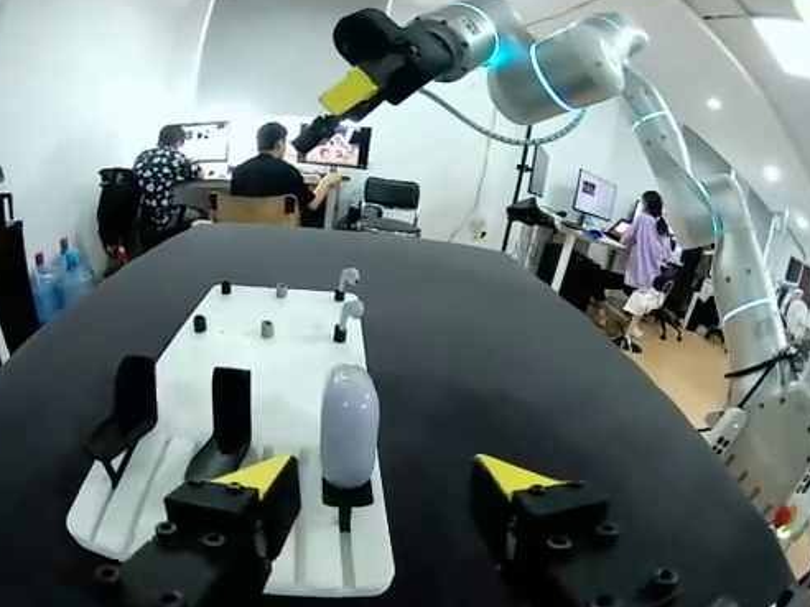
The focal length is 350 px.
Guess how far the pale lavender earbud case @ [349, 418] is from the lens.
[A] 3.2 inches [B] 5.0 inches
B
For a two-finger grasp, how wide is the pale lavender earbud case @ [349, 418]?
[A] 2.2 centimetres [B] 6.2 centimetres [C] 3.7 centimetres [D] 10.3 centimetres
A
